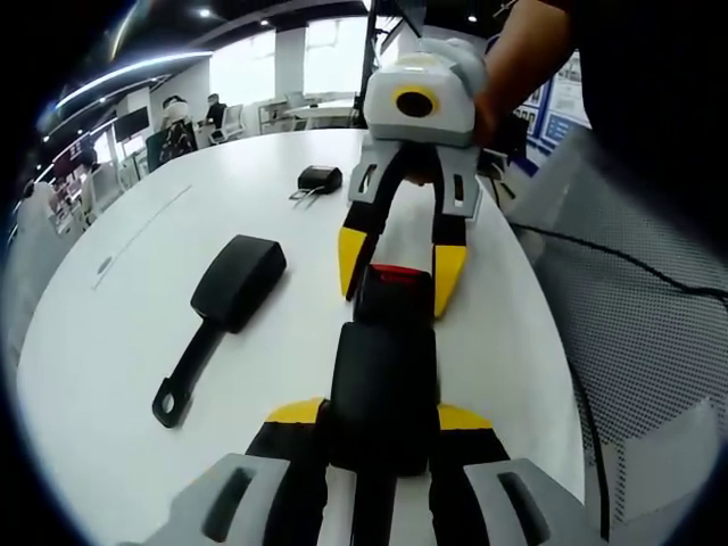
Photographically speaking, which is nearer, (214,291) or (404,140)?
(214,291)

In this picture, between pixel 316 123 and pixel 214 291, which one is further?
pixel 316 123

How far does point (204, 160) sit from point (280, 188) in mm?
458

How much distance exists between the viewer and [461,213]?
0.153 metres

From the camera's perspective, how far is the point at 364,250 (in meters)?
0.169

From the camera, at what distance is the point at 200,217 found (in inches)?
10.03

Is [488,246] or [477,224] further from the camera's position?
[477,224]

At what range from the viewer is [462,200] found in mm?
156

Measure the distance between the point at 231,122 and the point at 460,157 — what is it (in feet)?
14.771

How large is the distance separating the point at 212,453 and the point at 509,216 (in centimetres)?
40.3

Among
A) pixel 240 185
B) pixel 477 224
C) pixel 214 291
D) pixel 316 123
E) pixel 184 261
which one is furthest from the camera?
pixel 316 123

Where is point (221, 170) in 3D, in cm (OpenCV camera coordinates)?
(-33.2, -26.1, 39.4)

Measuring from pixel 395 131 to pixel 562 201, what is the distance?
0.214 meters

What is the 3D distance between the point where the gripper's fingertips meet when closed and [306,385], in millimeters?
46

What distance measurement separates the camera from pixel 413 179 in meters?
0.202

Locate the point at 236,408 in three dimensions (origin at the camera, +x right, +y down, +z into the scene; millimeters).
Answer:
(-83, 71, 115)

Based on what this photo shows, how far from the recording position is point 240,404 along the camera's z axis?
11.7 cm

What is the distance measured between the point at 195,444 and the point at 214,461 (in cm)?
1.8

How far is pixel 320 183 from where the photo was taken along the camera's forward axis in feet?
0.913

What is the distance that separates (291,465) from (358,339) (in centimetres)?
6.6

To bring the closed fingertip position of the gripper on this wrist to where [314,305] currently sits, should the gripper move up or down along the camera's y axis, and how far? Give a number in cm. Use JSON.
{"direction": "up", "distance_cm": 4.8}

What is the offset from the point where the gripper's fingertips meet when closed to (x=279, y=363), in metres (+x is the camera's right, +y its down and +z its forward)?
(-0.064, -0.013, 0.023)

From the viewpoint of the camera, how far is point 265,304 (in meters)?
0.168

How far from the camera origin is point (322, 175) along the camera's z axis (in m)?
0.278

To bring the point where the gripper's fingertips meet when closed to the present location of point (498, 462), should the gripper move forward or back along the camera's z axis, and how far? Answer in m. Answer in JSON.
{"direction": "back", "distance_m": 0.059}

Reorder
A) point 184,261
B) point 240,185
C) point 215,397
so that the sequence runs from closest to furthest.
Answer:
1. point 215,397
2. point 184,261
3. point 240,185

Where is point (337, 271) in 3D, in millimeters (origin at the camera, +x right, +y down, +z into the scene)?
(-31, -16, 195)
